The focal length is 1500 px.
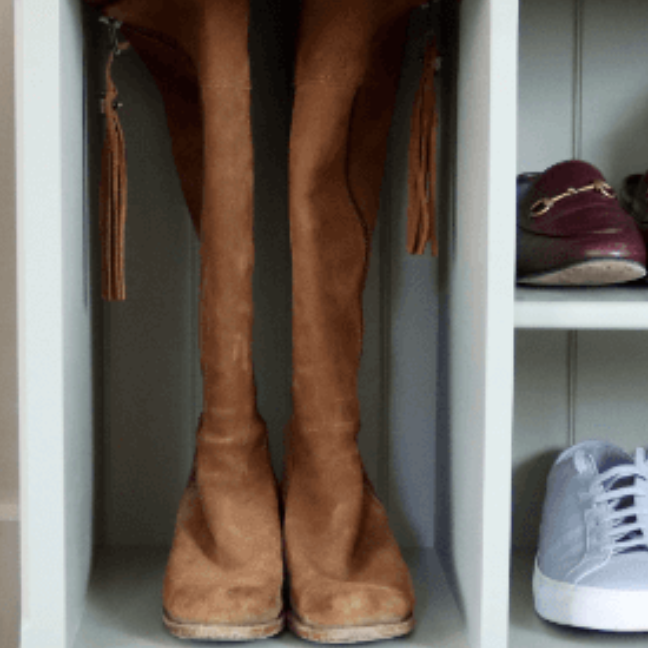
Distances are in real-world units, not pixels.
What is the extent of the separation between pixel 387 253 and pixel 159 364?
0.77 ft

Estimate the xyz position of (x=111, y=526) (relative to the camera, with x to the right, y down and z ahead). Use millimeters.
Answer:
(-199, 190, 1405)

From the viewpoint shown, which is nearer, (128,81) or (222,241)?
(222,241)

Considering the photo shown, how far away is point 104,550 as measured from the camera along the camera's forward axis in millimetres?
1391

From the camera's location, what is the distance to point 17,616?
4.58ft

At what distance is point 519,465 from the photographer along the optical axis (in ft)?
4.64

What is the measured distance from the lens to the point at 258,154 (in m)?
1.35

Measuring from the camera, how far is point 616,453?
1314 mm

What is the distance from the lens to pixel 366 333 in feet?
4.54

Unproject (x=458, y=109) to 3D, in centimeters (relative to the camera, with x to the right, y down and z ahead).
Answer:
(11, -17, 118)

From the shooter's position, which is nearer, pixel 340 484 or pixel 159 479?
pixel 340 484

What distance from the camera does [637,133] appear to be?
1391 mm

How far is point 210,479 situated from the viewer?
119 cm

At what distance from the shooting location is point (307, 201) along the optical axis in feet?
3.76

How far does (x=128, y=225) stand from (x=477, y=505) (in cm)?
47

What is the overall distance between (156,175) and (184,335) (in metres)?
0.15

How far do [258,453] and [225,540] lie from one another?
3.4 inches

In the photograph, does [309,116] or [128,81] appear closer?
[309,116]

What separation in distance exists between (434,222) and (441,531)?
0.30 meters

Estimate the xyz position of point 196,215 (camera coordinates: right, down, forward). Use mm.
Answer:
(-106, -90, 1258)

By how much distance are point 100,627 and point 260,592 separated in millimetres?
136
